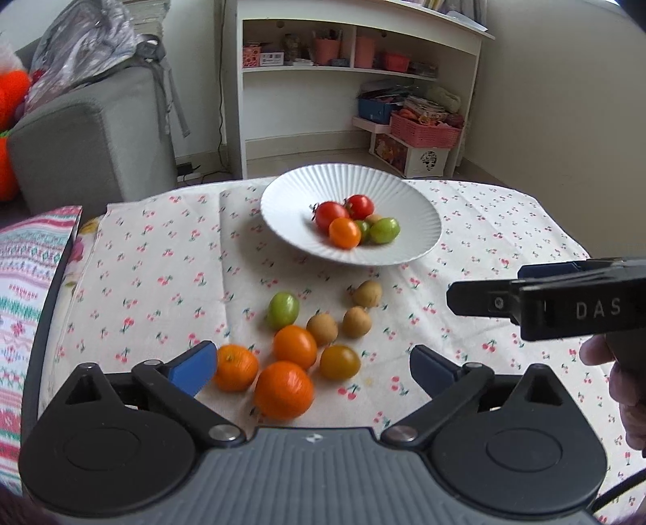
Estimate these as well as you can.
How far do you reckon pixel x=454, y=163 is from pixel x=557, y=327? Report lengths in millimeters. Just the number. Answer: 1397
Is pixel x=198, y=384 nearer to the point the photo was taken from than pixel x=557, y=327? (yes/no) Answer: No.
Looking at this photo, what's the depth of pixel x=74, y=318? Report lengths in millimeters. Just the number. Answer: 247
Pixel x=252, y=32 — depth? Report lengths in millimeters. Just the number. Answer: 870
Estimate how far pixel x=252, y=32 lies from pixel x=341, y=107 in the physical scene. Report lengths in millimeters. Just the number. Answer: 574
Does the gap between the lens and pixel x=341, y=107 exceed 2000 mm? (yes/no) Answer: No.
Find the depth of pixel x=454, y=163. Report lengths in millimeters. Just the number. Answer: 1227
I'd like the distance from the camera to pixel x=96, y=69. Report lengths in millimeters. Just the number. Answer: 362
